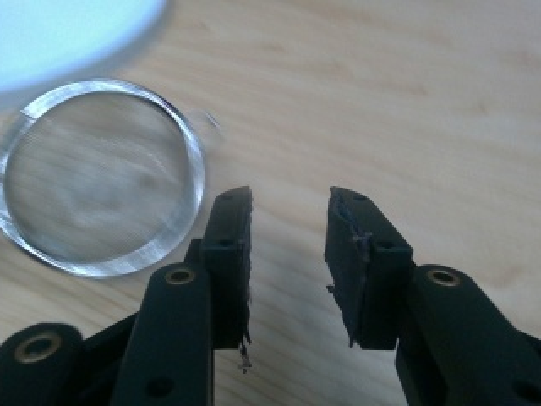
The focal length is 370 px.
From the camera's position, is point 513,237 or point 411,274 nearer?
point 411,274

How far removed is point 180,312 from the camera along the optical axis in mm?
60

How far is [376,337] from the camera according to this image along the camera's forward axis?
7.9 cm

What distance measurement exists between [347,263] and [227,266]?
2.9 cm

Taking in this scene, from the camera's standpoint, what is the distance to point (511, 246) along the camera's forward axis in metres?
0.162

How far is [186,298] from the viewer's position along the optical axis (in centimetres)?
6.4

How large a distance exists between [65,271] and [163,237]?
0.036m

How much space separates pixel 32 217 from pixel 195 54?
12.5 cm

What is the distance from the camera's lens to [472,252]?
0.158 m

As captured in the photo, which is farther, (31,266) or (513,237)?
(513,237)

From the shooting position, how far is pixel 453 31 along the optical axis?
259mm

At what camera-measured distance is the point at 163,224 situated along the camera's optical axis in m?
0.145

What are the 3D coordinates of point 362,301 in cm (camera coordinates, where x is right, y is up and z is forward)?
(1.9, -2.1, 7.7)

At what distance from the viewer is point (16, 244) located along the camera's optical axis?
13.0 cm

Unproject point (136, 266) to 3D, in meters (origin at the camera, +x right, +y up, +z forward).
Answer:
(-0.050, -0.023, 0.133)

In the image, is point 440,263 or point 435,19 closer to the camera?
point 440,263

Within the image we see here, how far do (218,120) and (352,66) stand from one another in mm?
93

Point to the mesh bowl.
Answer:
(95,176)
